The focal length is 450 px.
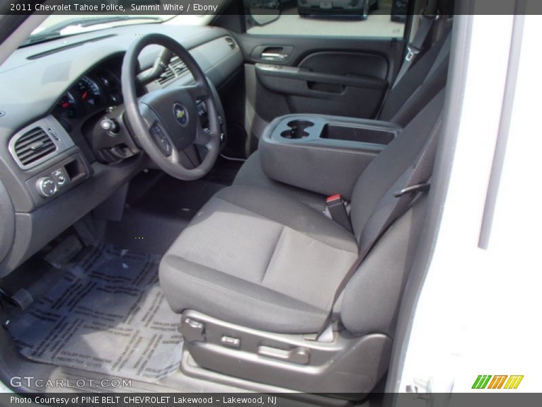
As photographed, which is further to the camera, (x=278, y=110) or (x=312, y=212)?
(x=278, y=110)

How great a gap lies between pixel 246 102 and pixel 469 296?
2062 mm

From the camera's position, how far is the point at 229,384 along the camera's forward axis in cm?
121

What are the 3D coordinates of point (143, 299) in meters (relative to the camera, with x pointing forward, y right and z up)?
(1.65, -0.46, -0.35)

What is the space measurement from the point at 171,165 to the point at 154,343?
1.98 ft

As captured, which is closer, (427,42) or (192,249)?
(192,249)

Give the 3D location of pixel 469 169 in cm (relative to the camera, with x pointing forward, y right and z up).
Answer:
(61, 27, 5)

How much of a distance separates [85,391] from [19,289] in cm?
44

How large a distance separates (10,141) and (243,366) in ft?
2.55

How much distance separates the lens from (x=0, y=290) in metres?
1.44

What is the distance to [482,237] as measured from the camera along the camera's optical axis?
620mm

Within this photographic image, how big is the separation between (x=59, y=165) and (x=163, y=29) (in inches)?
47.4

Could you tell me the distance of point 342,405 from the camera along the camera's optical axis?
116 centimetres

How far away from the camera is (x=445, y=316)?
68 centimetres

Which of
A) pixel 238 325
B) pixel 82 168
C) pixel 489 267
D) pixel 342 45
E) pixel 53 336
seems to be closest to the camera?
pixel 489 267

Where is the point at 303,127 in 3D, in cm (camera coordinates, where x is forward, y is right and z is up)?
(176, 13, 30)

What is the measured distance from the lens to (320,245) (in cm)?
126

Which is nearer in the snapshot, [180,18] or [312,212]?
[312,212]

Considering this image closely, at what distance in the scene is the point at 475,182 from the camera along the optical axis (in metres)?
0.61

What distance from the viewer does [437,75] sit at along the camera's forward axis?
1.44m

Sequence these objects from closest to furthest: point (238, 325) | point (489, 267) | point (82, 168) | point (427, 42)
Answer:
point (489, 267), point (238, 325), point (82, 168), point (427, 42)

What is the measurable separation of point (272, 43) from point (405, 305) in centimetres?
193

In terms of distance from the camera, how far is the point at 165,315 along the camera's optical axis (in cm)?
158
